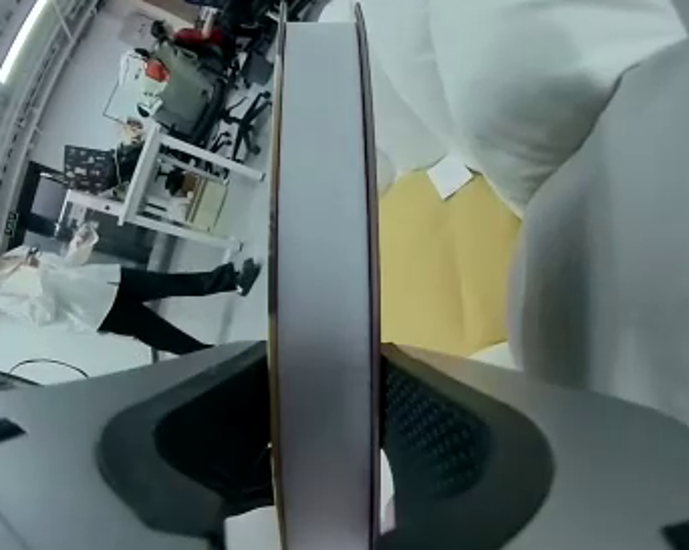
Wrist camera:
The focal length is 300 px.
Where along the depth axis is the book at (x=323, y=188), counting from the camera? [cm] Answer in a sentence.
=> The book at (x=323, y=188) sits 8.8cm from the camera.
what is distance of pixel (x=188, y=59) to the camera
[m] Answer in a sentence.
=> In this image, the depth of pixel (x=188, y=59) is roughly 1.793m.
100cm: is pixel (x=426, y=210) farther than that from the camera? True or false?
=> False.
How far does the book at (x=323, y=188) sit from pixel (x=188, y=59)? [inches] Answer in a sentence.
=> The segment joining pixel (x=188, y=59) and the book at (x=323, y=188) has a length of 103.4in.
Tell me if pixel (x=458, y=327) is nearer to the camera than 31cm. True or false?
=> False.
